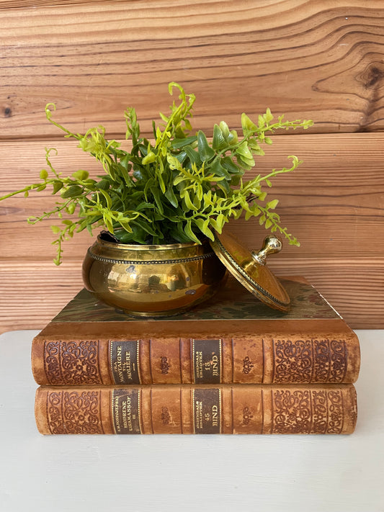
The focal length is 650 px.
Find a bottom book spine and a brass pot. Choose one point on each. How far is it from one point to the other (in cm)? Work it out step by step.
Bottom book spine: at (197, 408), depth ≈ 42.3 cm
Brass pot: at (152, 276), depth ≈ 42.5 cm
Difference in the image plane ≈ 9.1 cm
Depth difference = 42.5 - 42.3 = 0.2 cm
Total distance = sqrt(difference in the image plane^2 + depth difference^2) = sqrt(9.1^2 + 0.2^2) = 9.1 cm
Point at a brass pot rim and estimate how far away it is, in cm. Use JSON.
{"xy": [148, 246], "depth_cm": 42.9}
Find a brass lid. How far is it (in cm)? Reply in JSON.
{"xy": [253, 268], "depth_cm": 44.3}
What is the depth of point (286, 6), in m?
0.517
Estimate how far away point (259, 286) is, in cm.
42.9
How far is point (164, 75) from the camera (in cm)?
53.3
